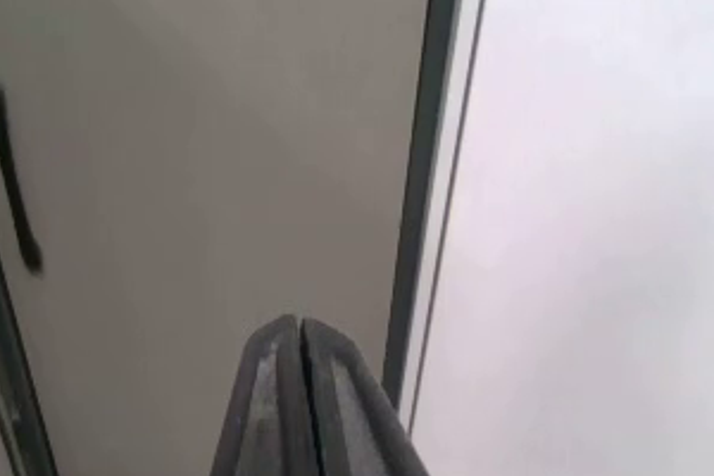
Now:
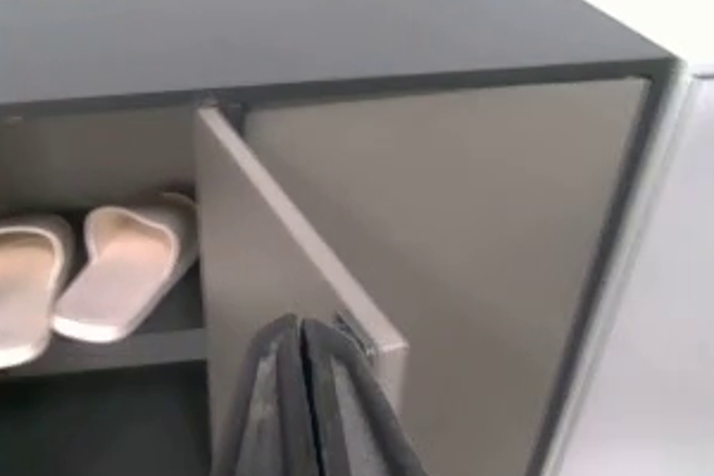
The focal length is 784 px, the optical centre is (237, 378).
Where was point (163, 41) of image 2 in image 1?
out of view
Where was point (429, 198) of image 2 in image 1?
out of view
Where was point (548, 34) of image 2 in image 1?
out of view
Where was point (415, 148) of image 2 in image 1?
out of view
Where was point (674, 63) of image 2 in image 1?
out of view
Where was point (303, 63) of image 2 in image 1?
out of view
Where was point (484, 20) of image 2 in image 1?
out of view
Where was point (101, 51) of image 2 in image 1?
out of view
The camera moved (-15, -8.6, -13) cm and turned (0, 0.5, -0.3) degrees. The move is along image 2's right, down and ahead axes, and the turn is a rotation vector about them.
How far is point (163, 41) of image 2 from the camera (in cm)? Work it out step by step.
Match in image 1: out of view, so can't triangulate
Estimated depth ≈ 43.4 cm
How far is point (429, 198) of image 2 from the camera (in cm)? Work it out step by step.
Match in image 1: out of view, so can't triangulate
Estimated depth ≈ 44.5 cm
